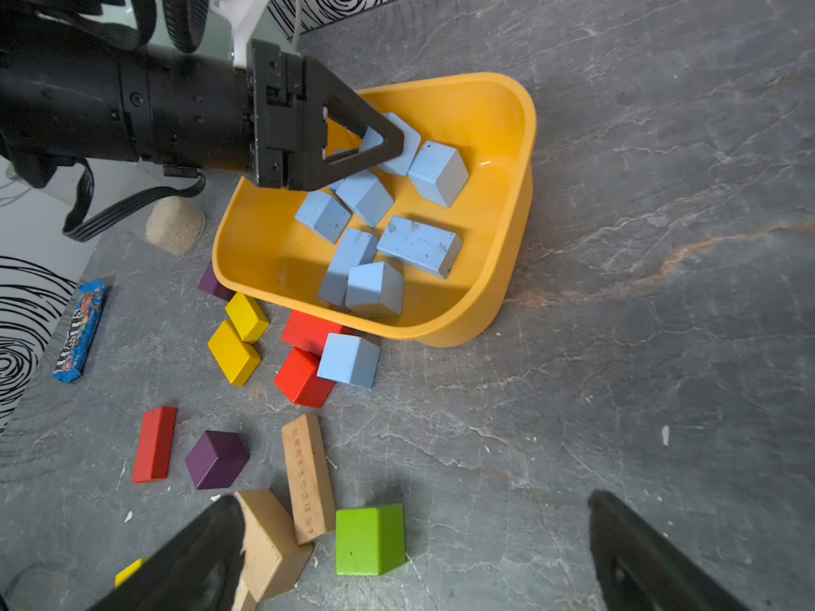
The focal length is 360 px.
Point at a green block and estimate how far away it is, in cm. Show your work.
Location: (370, 528)
Endpoints: (335, 542), (404, 538)
Span in the image = sqrt((404 - 335)^2 + (542 - 538)^2) = 69 px
True span: about 3.9 cm
Depth = focal length * true span / span in the image = 360 * 3.9 / 69 = 20.3 cm
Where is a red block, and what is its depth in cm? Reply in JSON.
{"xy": [151, 469], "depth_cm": 31.8}
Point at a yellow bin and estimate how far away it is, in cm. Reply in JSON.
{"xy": [473, 112], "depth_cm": 23.9}
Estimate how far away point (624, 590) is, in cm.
8.1
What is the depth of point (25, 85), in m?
0.16
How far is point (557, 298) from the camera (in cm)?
22.2
